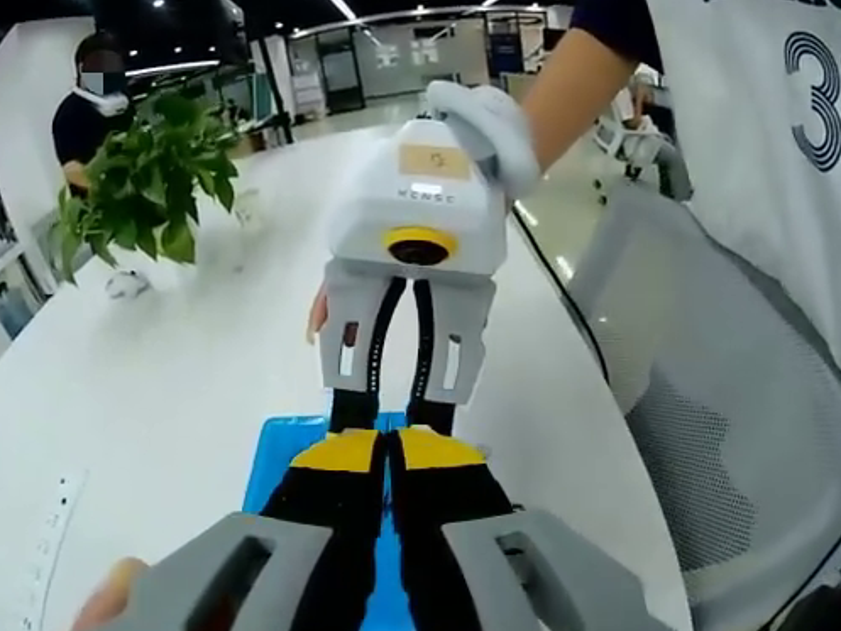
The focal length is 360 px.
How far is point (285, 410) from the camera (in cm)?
33.4
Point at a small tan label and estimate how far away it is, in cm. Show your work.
Position in the image: (432, 161)
Opposite edges: (400, 158), (470, 164)
Apparent span = √((470 − 400)² + (164 − 158)²) = 70 px
Real span ≈ 2.6 cm
Depth = focal length × real span / apparent span = 360 × 2.6 / 70 = 13.4 cm
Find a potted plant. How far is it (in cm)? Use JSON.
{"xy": [149, 170], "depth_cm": 42.4}
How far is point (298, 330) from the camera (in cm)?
43.9
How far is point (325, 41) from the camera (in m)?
5.183
